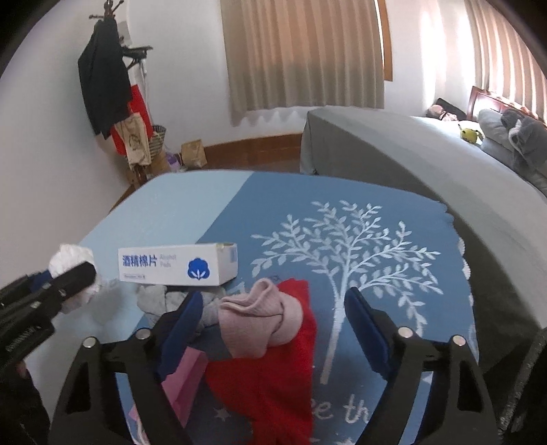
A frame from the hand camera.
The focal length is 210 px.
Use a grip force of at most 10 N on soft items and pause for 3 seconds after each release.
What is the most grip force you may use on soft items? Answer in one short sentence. I may use at most 10 N on soft items.
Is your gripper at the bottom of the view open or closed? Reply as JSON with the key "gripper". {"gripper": "open"}
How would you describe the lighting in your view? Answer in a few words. Bright, even indoor light.
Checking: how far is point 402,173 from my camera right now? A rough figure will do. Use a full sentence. Point 402,173 sits 54 centimetres from the camera.
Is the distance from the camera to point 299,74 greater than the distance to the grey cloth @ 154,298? Yes.
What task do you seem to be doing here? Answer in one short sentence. I seem to be sorting or tidying a pile of small cloth items on a table.
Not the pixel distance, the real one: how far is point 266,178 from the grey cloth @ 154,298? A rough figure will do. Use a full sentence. From point 266,178 to the grey cloth @ 154,298 it is 26 centimetres.
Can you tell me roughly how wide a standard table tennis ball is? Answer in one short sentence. A standard table tennis ball is 40 millimetres across.
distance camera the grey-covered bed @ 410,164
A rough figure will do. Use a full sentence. The range from the camera to the grey-covered bed @ 410,164 is 53 centimetres.
